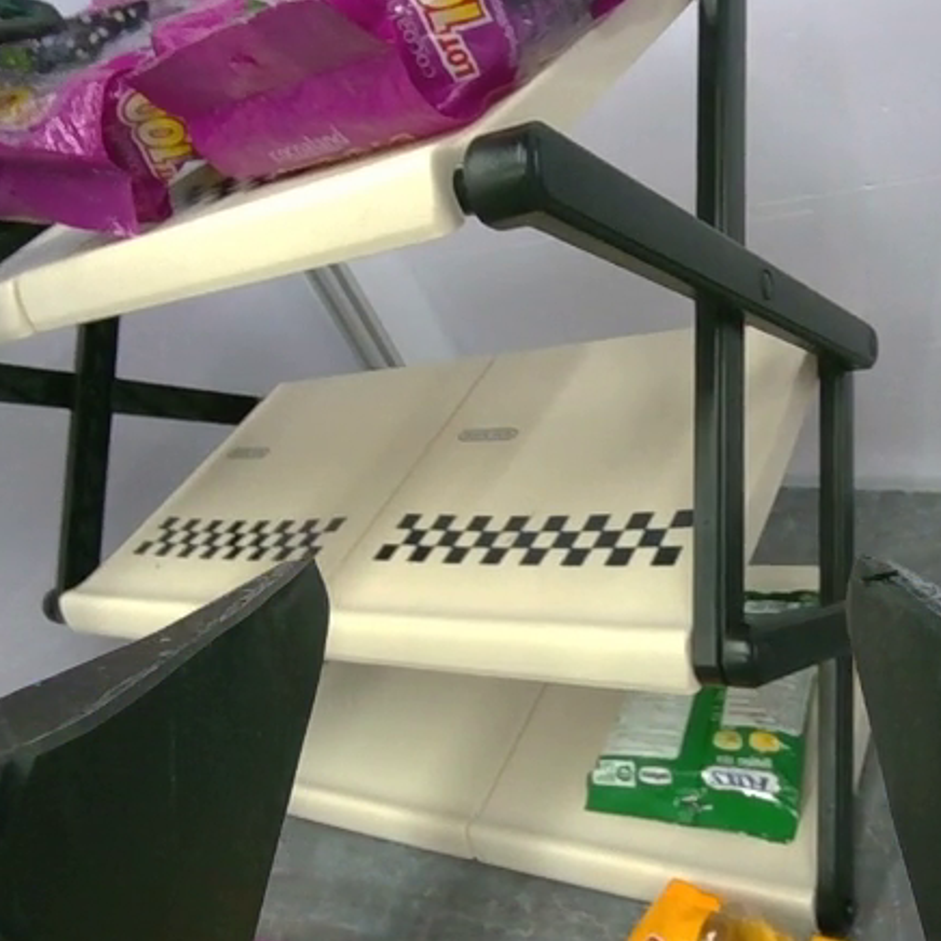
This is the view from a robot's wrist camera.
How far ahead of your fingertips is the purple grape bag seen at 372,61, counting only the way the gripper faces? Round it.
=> 19 cm forward.
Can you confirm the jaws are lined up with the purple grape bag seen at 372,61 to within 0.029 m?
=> No
